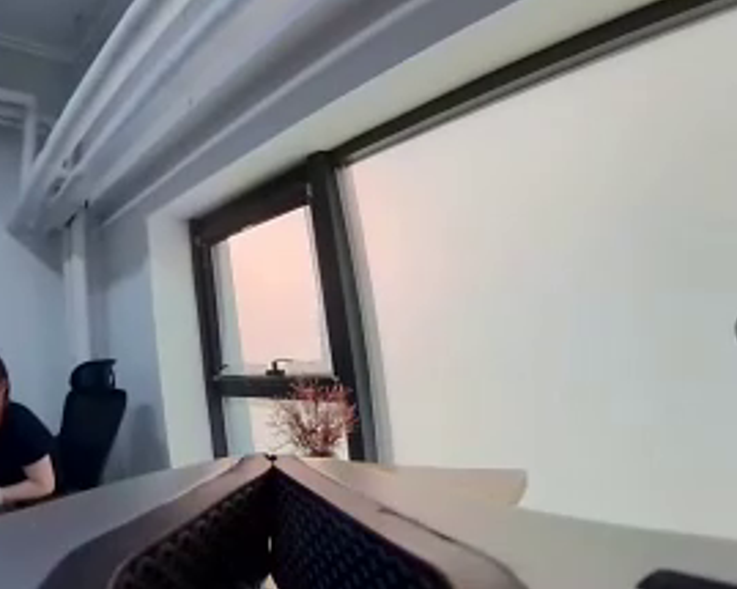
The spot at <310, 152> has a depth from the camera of 60.1 inches.
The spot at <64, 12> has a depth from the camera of 70.3 inches.
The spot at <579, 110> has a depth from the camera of 44.2 inches.
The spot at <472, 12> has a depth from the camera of 36.2 inches.
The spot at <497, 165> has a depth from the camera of 50.3 inches.
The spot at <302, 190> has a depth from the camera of 63.9 inches.
